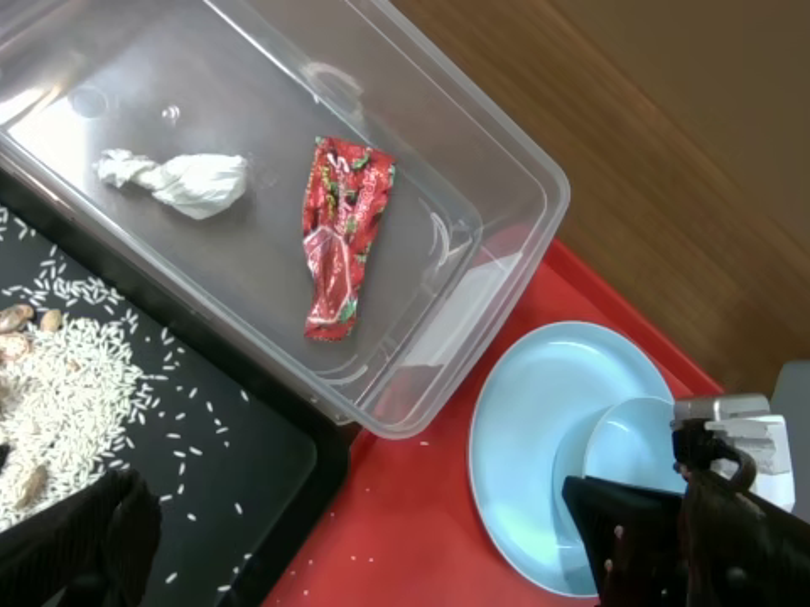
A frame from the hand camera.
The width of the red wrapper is 4 cm.
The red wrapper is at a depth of 36 cm.
